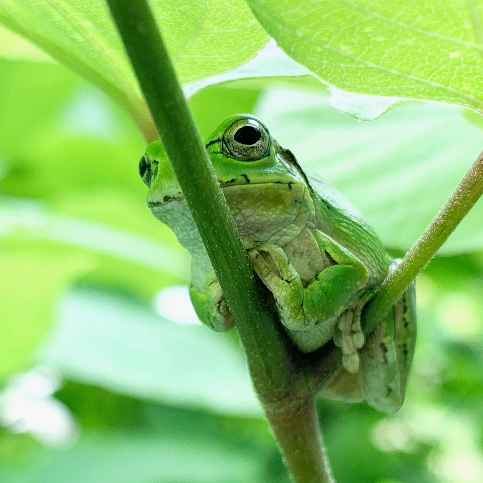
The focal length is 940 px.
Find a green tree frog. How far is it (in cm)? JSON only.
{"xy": [294, 257], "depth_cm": 9.5}
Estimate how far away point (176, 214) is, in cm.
9.2
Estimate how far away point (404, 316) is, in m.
0.101
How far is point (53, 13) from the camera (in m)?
0.085
